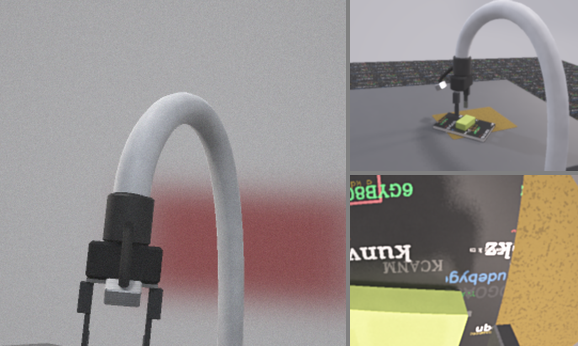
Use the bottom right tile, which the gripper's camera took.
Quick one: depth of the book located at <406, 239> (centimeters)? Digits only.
13.1
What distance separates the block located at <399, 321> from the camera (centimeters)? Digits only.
13.1
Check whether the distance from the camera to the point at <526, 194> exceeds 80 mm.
Yes.
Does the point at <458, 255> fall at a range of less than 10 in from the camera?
Yes.
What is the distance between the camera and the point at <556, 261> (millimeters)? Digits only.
180
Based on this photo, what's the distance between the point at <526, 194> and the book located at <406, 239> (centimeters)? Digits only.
8.3
